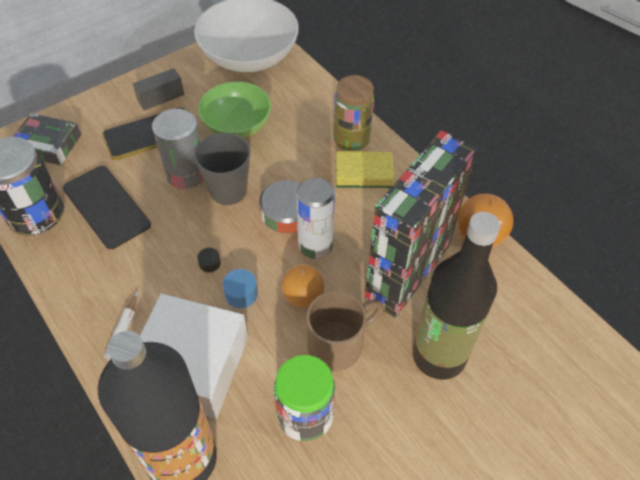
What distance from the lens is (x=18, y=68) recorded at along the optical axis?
1.24m

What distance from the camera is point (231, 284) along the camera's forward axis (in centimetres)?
95.3

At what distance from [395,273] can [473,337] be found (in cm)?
12.9

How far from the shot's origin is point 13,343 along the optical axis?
1.65 m

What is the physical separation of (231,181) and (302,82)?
1.054 feet

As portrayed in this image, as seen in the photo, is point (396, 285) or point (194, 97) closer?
point (396, 285)

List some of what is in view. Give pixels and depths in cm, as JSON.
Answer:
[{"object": "can", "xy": [178, 147], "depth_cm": 100.8}, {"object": "bottle", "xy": [457, 303], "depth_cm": 74.9}]

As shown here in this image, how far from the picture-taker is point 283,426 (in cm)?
83.8

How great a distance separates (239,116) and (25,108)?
450 mm

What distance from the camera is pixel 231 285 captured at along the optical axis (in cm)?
95.2

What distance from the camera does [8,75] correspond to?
1.24 meters

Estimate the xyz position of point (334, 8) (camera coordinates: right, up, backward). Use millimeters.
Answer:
(53, 842, -2439)

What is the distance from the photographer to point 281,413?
0.81 metres

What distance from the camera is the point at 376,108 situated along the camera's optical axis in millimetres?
2141

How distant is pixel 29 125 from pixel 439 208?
72.0cm

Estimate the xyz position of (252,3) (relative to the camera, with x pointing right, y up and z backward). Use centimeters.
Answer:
(-13.1, 45.8, -129.8)

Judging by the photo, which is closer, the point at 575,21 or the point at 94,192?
the point at 94,192
